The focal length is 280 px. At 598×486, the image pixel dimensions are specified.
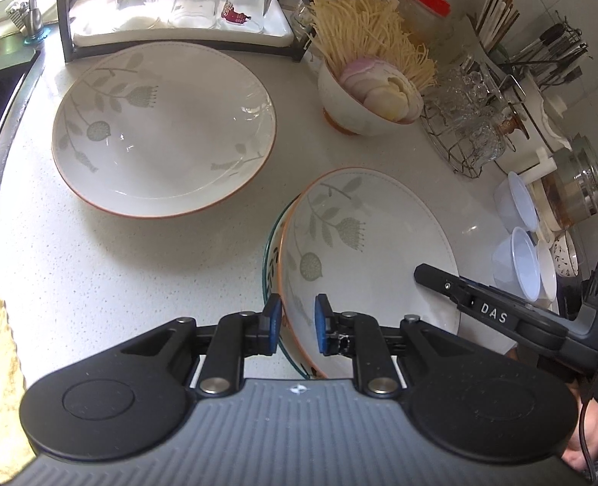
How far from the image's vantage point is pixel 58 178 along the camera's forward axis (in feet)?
0.536

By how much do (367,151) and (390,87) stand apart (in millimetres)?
98

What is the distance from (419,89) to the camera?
26.6cm

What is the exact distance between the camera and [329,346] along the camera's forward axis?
10.3cm

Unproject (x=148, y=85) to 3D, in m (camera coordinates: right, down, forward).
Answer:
(-0.141, -0.145, 0.210)

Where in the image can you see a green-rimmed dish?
(270,262)

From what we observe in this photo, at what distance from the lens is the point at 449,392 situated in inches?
2.10

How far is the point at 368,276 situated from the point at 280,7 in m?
0.388

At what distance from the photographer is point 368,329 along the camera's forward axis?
3.64 inches

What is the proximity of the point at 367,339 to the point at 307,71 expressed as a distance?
337 millimetres

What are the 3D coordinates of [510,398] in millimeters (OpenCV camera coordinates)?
(49, 37, 45)

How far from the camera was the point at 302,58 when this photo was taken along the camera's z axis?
314 mm

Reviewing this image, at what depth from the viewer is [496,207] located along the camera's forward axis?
42.0 centimetres

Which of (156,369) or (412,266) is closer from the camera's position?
(156,369)

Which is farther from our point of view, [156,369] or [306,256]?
[306,256]

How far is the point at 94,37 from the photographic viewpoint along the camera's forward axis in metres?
0.184

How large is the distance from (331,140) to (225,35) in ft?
0.573

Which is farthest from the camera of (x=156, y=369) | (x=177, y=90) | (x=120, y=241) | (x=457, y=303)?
(x=177, y=90)
